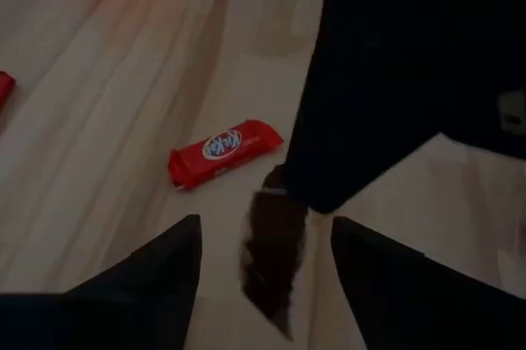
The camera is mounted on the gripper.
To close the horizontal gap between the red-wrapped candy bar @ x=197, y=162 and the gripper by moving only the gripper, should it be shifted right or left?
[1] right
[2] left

2

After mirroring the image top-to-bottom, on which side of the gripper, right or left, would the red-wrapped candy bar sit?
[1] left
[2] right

1

